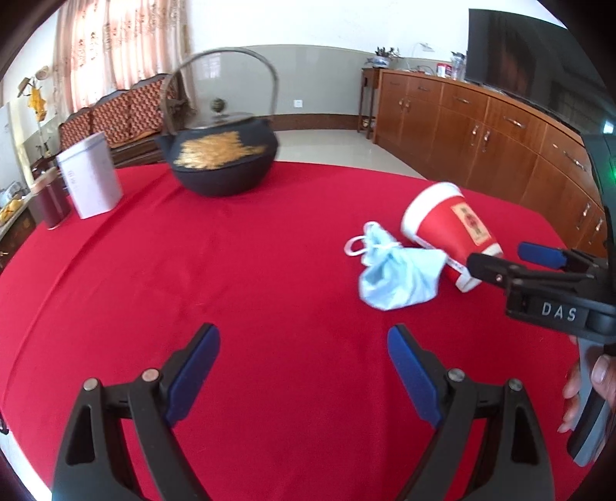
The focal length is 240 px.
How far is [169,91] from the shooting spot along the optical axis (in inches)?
57.68

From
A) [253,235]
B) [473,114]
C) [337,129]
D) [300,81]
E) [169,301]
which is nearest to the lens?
[169,301]

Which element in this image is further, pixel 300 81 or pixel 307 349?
pixel 300 81

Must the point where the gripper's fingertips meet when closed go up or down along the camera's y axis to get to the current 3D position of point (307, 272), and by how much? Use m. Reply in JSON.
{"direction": "up", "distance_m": 0.027}

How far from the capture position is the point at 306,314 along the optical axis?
16.1 centimetres

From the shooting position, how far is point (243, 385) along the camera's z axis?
0.405 ft

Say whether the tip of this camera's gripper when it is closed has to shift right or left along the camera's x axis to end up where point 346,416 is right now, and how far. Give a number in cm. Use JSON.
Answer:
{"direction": "right", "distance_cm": 2.6}

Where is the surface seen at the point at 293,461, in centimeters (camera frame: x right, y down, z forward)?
(-0.4, 10.5, 9.2)

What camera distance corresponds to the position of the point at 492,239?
0.134m

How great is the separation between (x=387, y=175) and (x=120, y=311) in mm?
382

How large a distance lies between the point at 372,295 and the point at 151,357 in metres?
0.162

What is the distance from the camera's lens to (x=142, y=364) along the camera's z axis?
0.125 meters

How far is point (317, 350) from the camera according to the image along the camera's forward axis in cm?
14.2

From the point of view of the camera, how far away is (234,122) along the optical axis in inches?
9.29

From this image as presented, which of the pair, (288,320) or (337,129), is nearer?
(288,320)

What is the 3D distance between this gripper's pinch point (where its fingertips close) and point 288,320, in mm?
28

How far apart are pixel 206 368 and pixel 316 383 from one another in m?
0.068

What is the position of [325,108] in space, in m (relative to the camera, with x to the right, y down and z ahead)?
(0.256, -1.642, 2.110)

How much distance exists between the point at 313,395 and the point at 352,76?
2720 millimetres

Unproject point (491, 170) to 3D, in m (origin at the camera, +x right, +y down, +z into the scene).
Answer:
(1.004, -0.488, 0.869)

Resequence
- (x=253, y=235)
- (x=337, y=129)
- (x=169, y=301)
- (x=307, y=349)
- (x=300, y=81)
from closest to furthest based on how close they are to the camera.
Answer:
(x=307, y=349) < (x=169, y=301) < (x=253, y=235) < (x=300, y=81) < (x=337, y=129)

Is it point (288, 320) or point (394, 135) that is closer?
point (288, 320)

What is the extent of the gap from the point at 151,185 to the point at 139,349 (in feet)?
0.971

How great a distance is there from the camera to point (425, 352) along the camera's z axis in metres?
0.080

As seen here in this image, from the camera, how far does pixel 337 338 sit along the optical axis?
147 mm

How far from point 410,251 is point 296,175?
22.7cm

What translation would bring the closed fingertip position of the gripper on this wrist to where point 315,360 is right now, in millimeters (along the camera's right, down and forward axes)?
(9, 26, 6)
